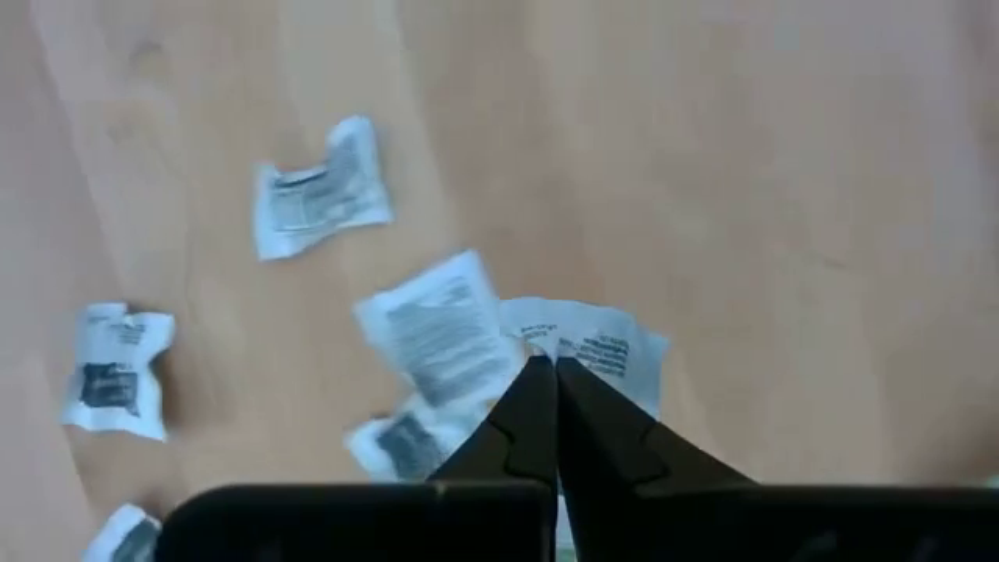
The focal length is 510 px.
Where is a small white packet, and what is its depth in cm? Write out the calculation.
Pixel: (428, 320)
Edges: (412, 278), (474, 404)
Apparent size = √((474 − 412)² + (404 − 278)²) = 140 px
Real size ≈ 5.4 cm
Depth = focal length × real size / apparent size = 510 × 5.4 / 140 = 19.7 cm
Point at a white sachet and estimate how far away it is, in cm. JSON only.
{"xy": [400, 445], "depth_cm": 19.7}
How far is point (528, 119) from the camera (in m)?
0.184
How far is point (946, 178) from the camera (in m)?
0.174
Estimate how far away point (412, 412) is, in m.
0.196
